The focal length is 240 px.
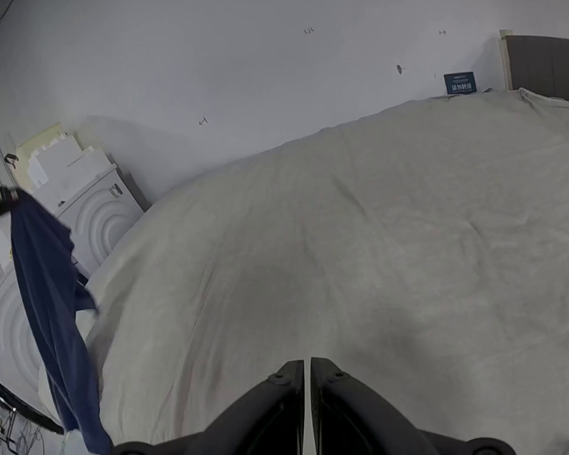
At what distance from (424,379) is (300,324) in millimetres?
161

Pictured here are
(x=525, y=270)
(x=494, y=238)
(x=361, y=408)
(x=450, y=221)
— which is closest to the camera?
(x=361, y=408)

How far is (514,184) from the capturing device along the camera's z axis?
0.298 m

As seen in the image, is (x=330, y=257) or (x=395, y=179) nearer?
(x=330, y=257)

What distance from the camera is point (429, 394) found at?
157mm

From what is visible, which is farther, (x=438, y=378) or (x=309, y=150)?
(x=309, y=150)

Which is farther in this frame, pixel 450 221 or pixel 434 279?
pixel 450 221

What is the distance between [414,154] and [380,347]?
18.44 inches

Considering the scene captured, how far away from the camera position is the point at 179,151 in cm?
127.1

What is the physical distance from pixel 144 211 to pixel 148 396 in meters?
1.508

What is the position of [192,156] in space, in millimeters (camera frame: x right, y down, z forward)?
(-516, -402, 1285)

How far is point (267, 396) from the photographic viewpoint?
68mm

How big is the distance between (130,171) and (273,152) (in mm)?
1022

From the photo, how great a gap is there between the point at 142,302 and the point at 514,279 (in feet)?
2.200

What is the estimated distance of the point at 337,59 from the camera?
0.934m

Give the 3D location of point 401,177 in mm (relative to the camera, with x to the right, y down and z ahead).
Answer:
(234, -107, 451)

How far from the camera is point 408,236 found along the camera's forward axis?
0.321 m

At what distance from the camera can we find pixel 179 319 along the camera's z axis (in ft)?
1.262

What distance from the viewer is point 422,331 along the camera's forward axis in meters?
0.210

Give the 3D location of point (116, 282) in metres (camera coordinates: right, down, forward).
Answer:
(-0.536, 0.157, 0.644)

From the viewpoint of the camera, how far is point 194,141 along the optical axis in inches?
48.60

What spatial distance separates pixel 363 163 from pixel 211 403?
0.570 metres

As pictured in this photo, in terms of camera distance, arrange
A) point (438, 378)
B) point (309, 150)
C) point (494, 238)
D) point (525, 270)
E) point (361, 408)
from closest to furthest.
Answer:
point (361, 408) → point (438, 378) → point (525, 270) → point (494, 238) → point (309, 150)
